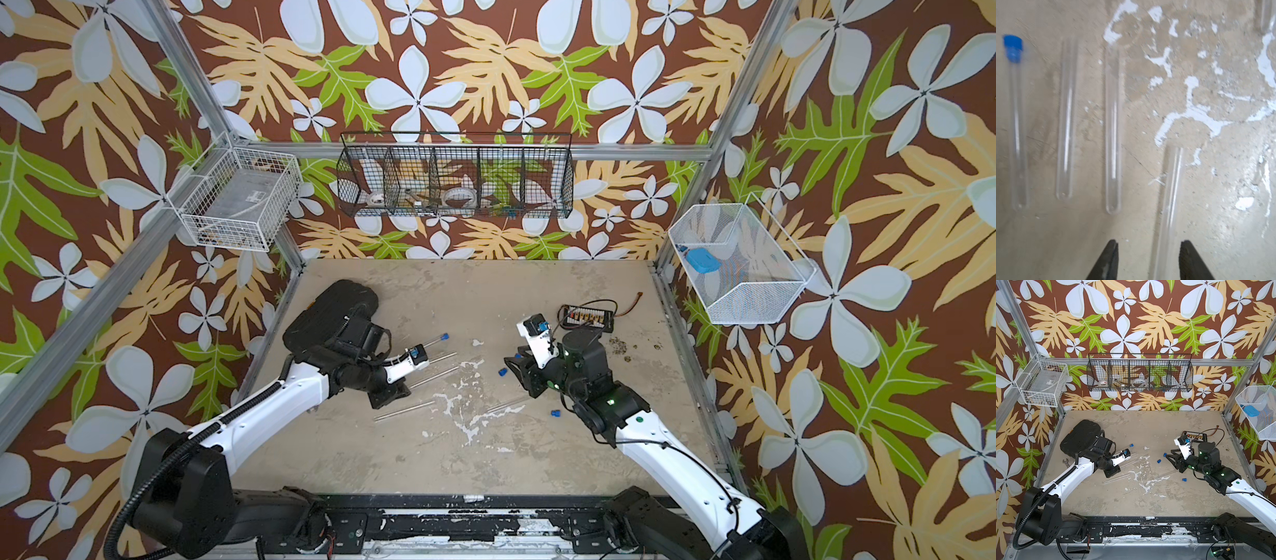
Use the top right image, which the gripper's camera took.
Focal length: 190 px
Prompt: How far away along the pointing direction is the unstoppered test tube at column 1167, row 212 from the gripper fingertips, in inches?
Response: ~2.8 inches

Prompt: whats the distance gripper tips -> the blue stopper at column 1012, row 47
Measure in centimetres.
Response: ~21.2 centimetres

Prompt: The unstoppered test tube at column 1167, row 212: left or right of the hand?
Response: right

